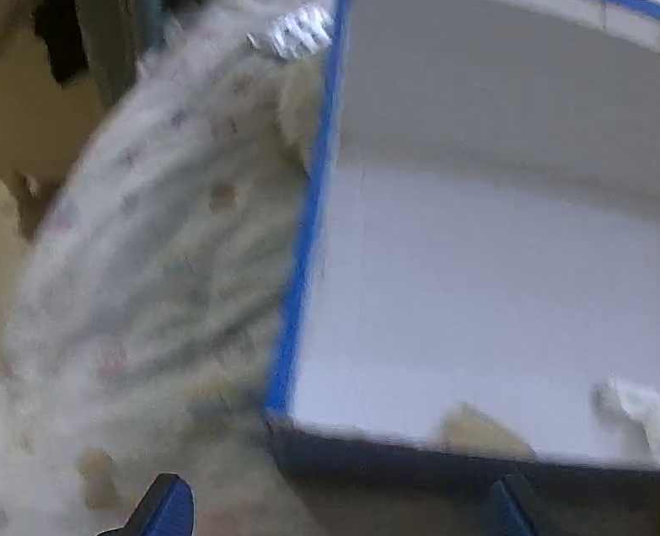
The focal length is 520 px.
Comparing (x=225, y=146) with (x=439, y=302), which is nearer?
(x=439, y=302)

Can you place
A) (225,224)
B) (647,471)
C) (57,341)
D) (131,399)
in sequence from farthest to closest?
1. (225,224)
2. (57,341)
3. (131,399)
4. (647,471)

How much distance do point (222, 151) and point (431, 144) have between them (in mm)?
149

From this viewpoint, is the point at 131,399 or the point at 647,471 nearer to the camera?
the point at 647,471

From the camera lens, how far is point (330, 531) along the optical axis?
216 mm

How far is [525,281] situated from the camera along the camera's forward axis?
0.975ft

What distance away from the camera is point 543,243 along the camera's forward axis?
0.312 meters

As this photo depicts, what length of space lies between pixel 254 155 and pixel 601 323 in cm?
26.4

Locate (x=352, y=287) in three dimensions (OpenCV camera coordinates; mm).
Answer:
(13, 11, 289)

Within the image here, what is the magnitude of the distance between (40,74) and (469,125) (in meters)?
0.721

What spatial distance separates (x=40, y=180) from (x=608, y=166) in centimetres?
103.3

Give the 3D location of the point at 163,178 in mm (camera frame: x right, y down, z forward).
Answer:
(-113, -63, 339)

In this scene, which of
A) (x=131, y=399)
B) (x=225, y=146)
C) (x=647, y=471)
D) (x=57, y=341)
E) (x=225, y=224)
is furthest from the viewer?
(x=225, y=146)

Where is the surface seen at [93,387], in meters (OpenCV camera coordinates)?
(-0.127, 0.060, 0.252)

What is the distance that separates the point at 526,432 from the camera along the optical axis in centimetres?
24.8

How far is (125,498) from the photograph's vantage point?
21.3 centimetres

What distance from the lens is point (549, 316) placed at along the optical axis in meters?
0.286

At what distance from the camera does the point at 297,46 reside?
0.492m

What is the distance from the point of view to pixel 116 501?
212mm

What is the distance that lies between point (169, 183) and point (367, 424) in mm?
207

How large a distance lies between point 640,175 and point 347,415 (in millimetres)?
270

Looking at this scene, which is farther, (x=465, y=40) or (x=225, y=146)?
(x=225, y=146)

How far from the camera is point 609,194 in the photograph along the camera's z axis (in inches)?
13.29
